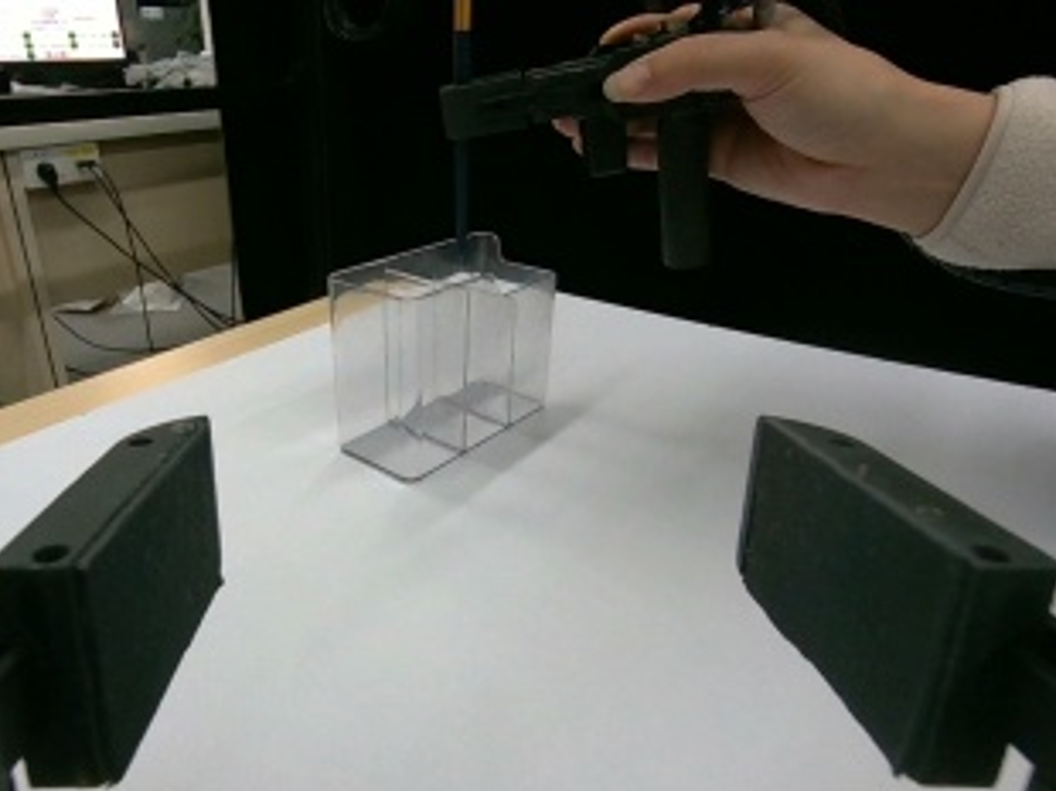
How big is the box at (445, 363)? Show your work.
Real span ≈ 12.6 cm
Endpoints: (438, 242), (452, 457)
Apparent span = √((452 - 438)² + (457 - 242)²) = 215 px
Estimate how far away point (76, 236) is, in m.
1.621
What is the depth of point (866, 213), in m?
0.332
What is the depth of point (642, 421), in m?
0.452
